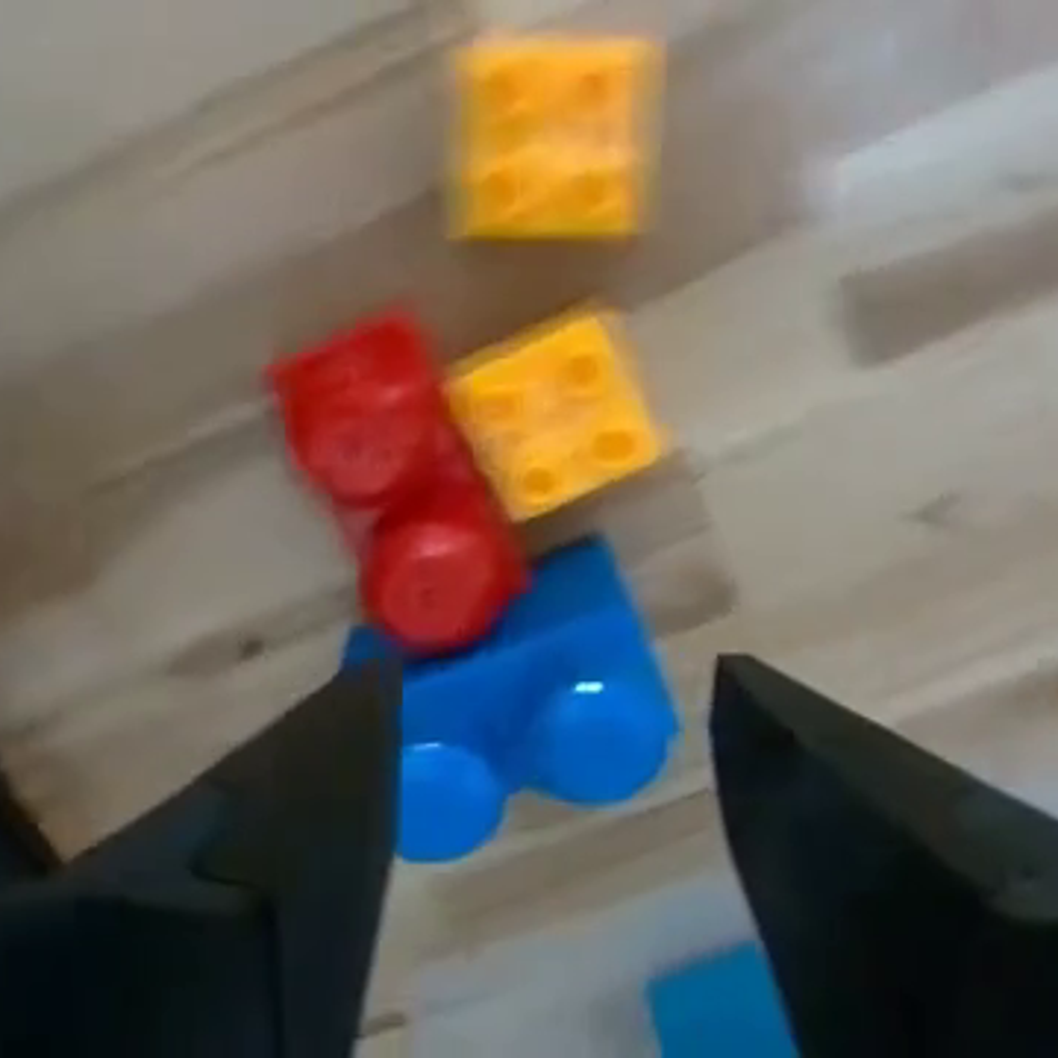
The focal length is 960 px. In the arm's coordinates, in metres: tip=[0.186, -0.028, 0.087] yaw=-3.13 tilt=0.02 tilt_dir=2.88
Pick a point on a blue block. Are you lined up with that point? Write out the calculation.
Blue block: pixel (536, 709)
Going straight down, the gripper lands at: (524, 486)
Offset right in the image ≈ 0.001 m
Offset up in the image ≈ -0.034 m
Image right, in the arm's axes = (cos(yaw), sin(yaw)) = (cos(-3.13), sin(-3.13)) = (-1.000, -0.012)
Image up, in the arm's axes = (-sin(yaw), cos(yaw)) = (0.012, -1.000)
Move = offset right · image right + offset up · image up = 0.001 · (-1.000, -0.012) + (-0.034) · (0.012, -1.000) = (-0.001, 0.034) m
Goal = tip + move = (0.186, -0.028) + (-0.001, 0.034) = (0.185, 0.006) m
Distance to move = √((-0.001)² + 0.034²) = 0.034 m
Lined up (within 0.02 m)? 0.034 ≥ 0.02, so no
